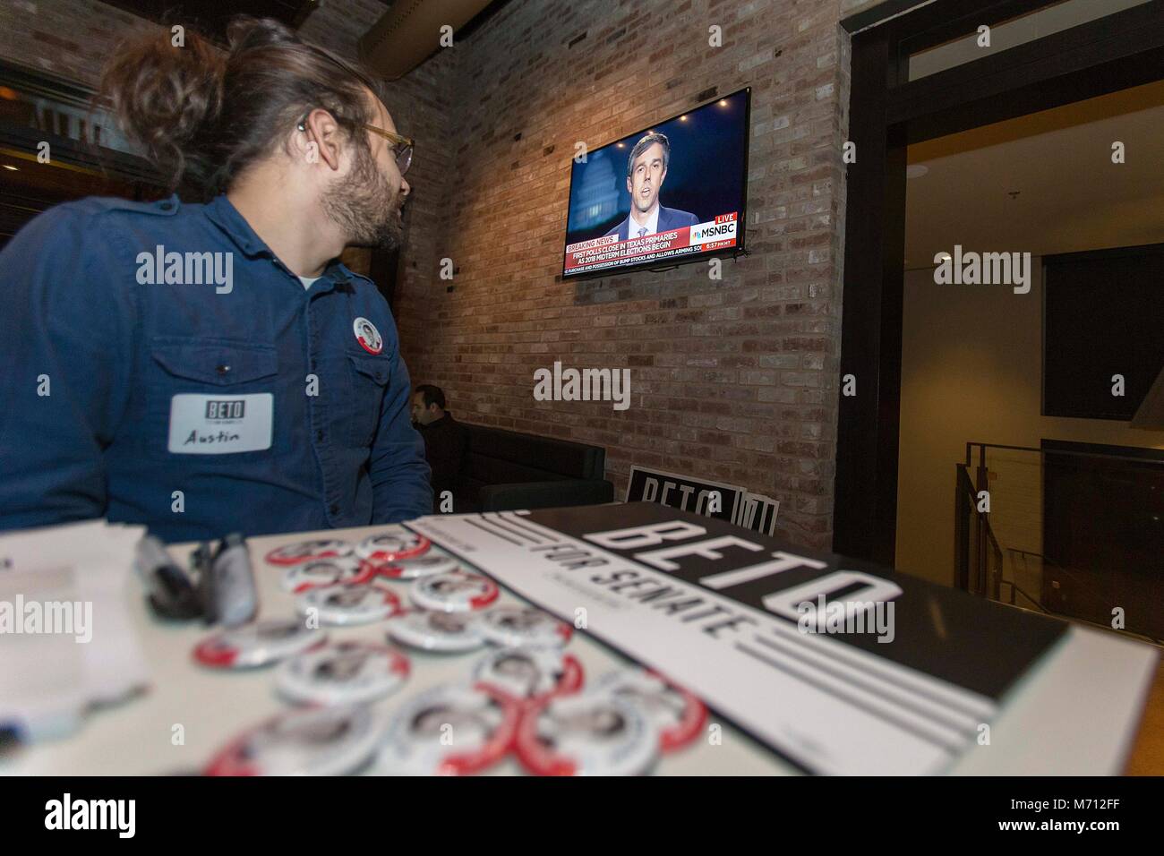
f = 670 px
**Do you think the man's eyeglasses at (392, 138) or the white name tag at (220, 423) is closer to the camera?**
the white name tag

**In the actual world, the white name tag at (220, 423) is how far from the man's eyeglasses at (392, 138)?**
378 mm

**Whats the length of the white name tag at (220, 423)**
83 mm

